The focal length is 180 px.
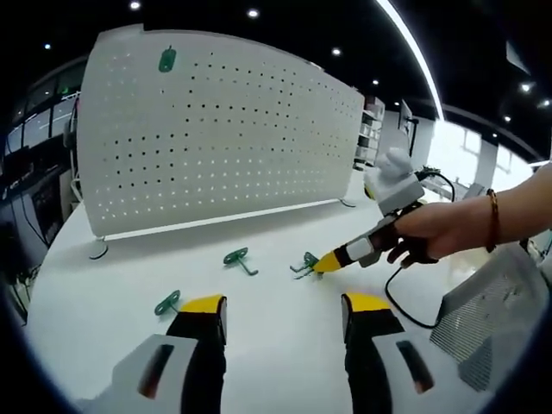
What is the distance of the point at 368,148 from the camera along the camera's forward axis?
412.7 centimetres

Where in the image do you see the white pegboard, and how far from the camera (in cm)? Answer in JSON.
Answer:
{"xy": [216, 129], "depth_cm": 28.7}

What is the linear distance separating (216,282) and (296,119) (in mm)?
357

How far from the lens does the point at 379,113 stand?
3.868 meters

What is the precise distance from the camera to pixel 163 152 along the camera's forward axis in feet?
0.818

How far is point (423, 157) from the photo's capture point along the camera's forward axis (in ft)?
12.861

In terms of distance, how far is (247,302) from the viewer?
0.671 ft

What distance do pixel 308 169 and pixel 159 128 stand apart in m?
0.355

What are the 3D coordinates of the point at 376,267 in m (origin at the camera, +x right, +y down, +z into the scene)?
(0.176, 0.105, 0.291)

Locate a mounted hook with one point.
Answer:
(166,59)

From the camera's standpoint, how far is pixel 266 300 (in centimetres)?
21.1

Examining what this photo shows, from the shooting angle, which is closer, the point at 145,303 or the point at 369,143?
the point at 145,303

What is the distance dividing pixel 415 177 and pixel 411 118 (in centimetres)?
235.5

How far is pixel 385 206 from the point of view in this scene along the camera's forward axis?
0.629 ft

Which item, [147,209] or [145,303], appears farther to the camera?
[147,209]

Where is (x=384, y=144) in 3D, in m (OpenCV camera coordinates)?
(3.053, -1.963, 4.507)

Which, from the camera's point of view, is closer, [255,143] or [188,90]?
[188,90]

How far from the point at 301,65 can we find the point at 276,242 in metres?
0.388

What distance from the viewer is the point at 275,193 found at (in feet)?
1.414
